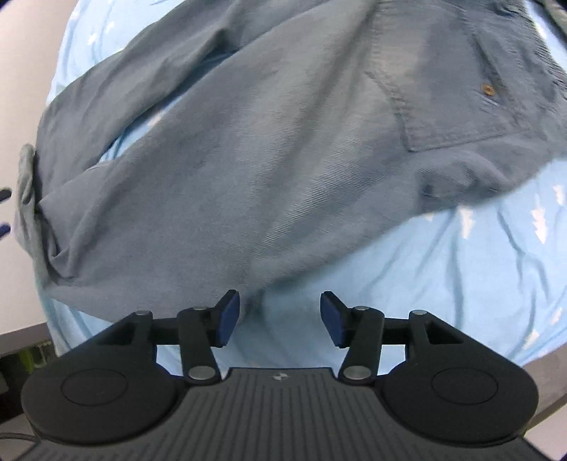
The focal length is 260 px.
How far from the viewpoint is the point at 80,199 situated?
216 millimetres

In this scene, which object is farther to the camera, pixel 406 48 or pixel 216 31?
pixel 216 31

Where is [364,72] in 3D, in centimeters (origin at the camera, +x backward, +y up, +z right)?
(-16.2, 11.7, 5.9)

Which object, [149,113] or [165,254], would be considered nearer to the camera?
[165,254]

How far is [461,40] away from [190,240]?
0.279 meters

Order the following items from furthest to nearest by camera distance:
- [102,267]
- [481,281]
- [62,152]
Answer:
[62,152], [102,267], [481,281]

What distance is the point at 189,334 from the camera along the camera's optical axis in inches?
2.94

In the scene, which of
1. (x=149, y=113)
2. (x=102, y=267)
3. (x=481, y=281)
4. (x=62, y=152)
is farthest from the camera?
(x=62, y=152)

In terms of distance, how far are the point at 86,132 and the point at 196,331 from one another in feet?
1.012

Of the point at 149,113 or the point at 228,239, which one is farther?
the point at 149,113

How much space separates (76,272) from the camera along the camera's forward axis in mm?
189

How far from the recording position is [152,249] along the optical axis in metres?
0.171

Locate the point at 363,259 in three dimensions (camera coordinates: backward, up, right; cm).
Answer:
(-17.6, -1.8, 5.4)

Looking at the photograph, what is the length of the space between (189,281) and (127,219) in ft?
0.239

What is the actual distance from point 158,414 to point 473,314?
0.198 metres

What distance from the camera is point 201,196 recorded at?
16.6 centimetres

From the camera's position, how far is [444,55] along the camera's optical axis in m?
0.153

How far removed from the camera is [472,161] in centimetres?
14.6

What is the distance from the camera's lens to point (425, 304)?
161 millimetres

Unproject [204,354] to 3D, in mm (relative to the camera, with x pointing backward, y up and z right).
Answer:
(-64, -33, -22)

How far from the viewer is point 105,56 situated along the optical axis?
0.298 meters

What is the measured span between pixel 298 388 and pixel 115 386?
43 mm

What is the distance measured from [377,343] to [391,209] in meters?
0.113
